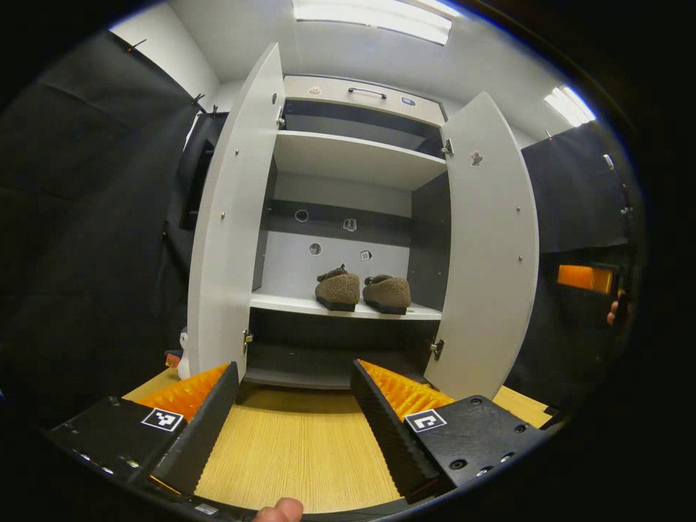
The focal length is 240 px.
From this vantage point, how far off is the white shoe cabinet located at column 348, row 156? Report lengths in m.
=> 0.570 metres
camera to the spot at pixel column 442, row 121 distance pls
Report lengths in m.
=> 0.539 metres
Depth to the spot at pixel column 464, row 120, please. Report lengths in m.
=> 0.426 metres
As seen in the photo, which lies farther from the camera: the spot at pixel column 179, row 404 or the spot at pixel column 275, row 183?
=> the spot at pixel column 275, row 183
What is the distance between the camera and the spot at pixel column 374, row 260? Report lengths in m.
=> 0.756 metres
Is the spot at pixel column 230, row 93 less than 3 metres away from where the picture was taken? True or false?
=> true
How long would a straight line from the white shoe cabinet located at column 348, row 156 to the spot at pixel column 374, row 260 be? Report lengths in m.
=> 0.373 metres
